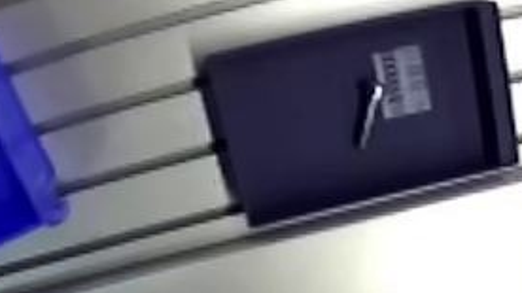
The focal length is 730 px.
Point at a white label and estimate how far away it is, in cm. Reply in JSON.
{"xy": [398, 63], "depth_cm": 50.7}
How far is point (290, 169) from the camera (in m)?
0.533
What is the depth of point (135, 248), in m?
0.559
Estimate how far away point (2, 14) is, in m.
0.479
